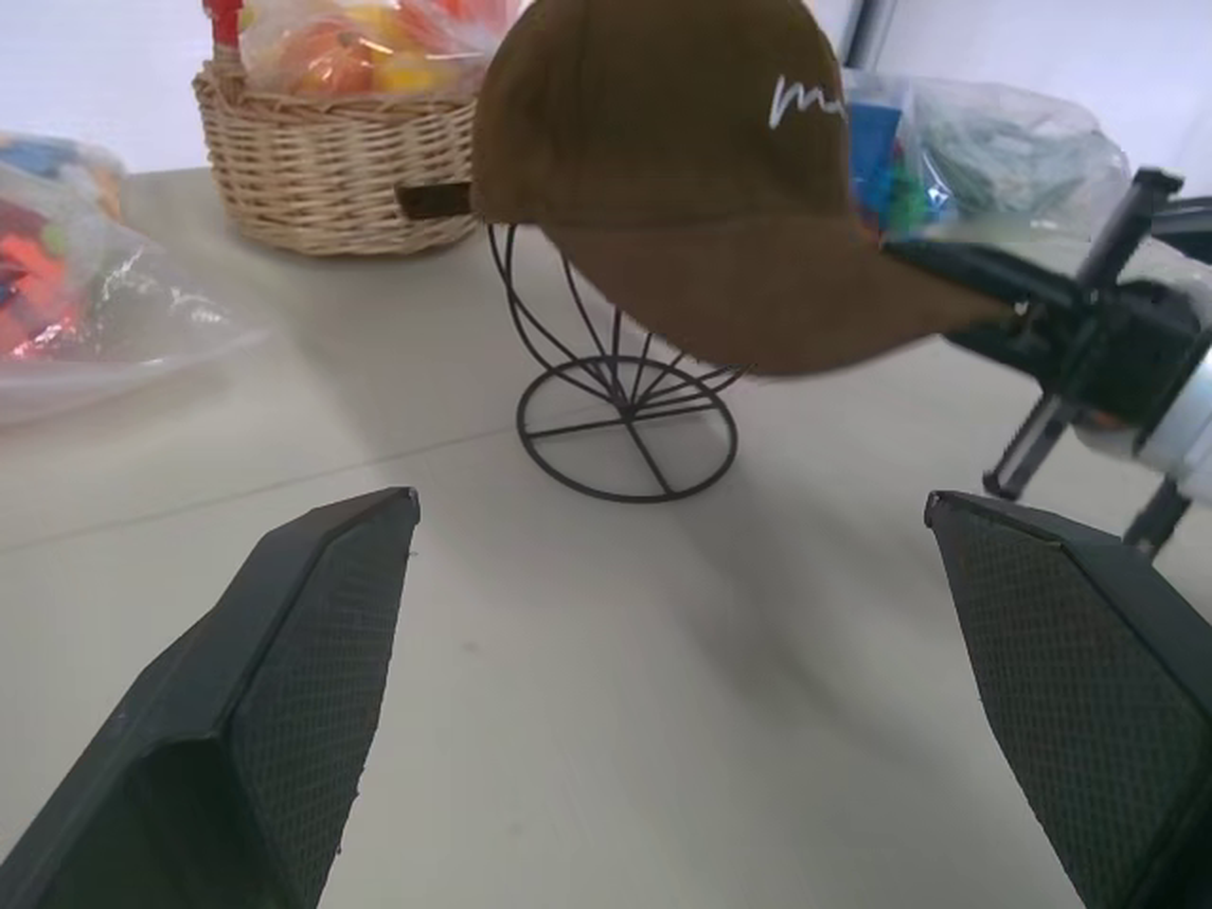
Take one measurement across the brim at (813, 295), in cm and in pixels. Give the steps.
Physical size ≈ 13.6 cm
Edge pixels: (605, 295), (983, 295)
Size in the image = 983 - 605 = 378 px
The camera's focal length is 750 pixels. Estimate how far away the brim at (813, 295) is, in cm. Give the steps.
Distance = focal length * physical size / size in the image = 750 * 13.6 / 378 = 27.0 cm
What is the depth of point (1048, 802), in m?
0.073
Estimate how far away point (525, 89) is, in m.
0.297
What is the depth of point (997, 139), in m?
0.698
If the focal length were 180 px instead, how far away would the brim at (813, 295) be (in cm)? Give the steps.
Distance = focal length * physical size / size in the image = 180 * 13.6 / 378 = 6.5 cm
